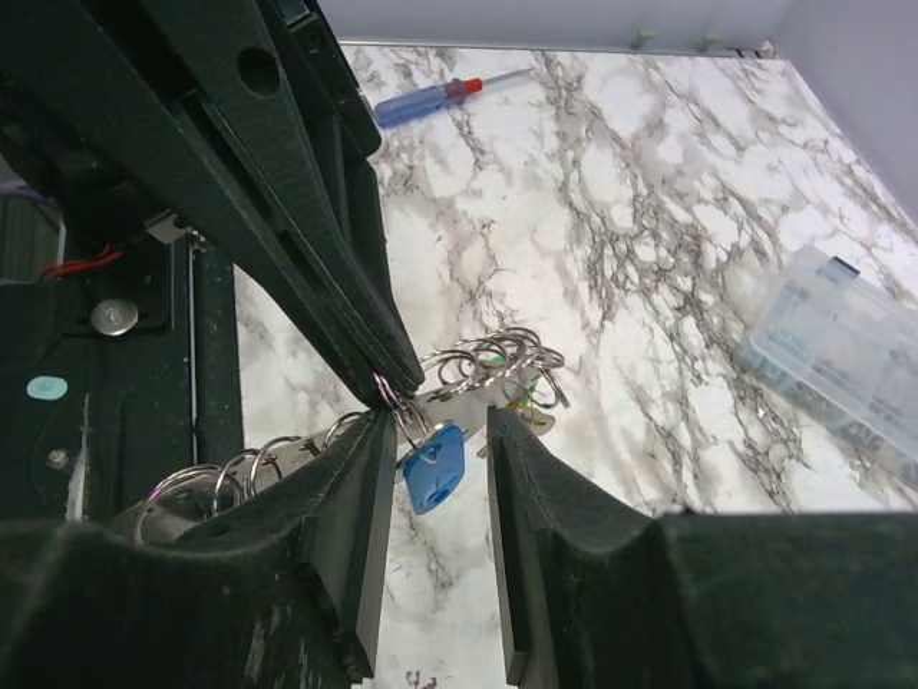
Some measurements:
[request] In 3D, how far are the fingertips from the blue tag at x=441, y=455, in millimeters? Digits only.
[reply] 21
